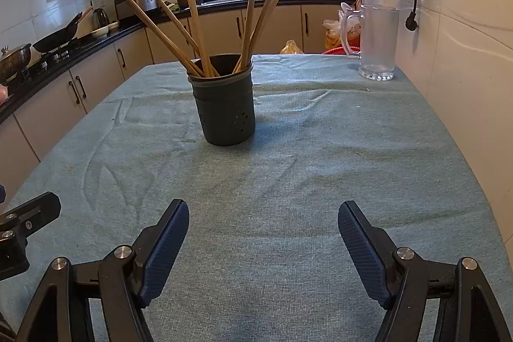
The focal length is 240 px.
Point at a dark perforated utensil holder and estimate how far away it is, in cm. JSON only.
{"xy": [224, 99], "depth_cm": 27.5}
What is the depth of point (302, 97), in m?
0.402
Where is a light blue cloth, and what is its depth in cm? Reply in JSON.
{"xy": [264, 294], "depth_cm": 16.1}
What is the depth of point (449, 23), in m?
0.376
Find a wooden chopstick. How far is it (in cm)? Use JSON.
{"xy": [178, 53], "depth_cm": 25.4}
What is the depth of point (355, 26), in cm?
109.8
